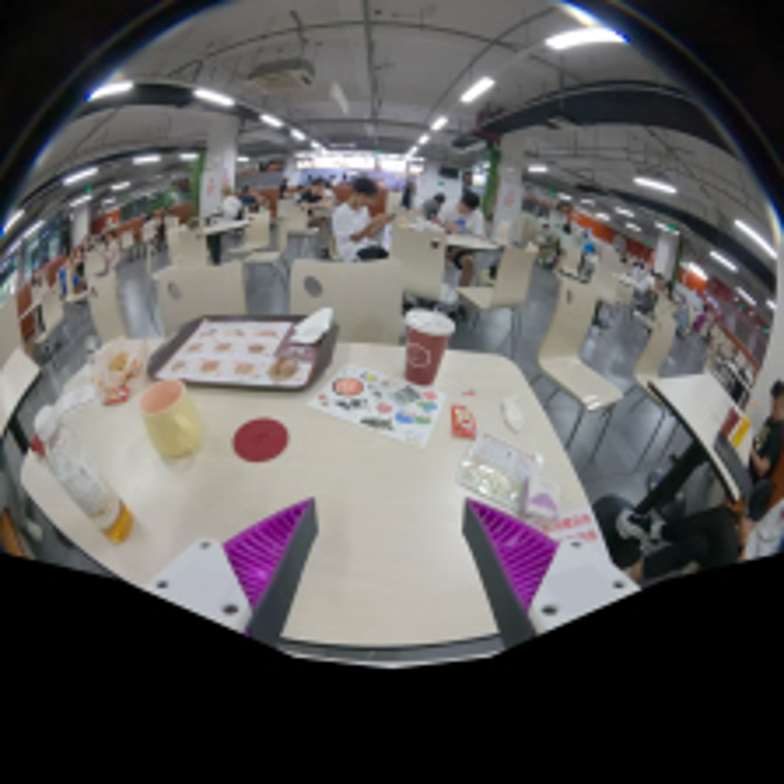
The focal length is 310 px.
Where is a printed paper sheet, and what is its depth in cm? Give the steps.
Location: (379, 400)
Edge pixels: (325, 385), (435, 421)
Apparent span = √((435 − 325)² + (421 − 385)²) = 116 px
Physical span ≈ 21.2 cm
Distance from the camera = focal length × physical span ÷ apparent span = 310 × 21.2 ÷ 116 = 56.7 cm
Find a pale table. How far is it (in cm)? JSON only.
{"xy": [369, 509], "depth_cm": 37.3}
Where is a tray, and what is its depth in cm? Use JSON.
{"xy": [239, 355], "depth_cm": 60.0}
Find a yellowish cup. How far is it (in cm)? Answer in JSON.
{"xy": [169, 421], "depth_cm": 34.2}
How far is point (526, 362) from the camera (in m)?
2.393
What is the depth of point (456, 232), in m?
2.476
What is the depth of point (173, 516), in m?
0.303
